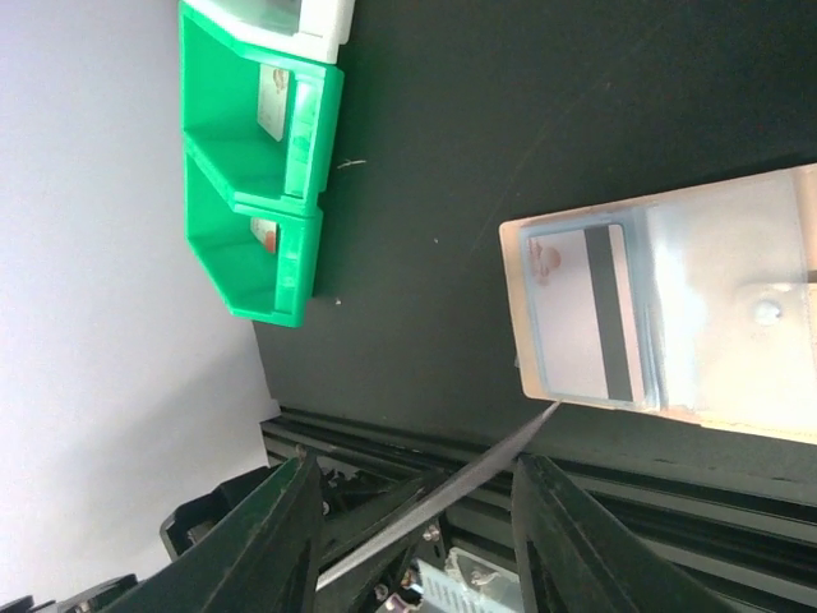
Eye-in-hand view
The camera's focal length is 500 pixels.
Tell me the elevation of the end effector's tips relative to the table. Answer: About 176 mm.
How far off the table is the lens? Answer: About 227 mm.
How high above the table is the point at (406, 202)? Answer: About 0 mm.
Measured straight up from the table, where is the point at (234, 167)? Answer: About 64 mm.
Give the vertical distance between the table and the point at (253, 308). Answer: About 62 mm.
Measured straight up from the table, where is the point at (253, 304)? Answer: About 60 mm.
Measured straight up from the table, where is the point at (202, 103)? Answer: About 62 mm.
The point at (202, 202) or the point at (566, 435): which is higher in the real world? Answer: The point at (202, 202).
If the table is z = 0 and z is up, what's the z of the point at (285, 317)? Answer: About 41 mm.
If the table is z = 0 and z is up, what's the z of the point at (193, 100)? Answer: About 71 mm.
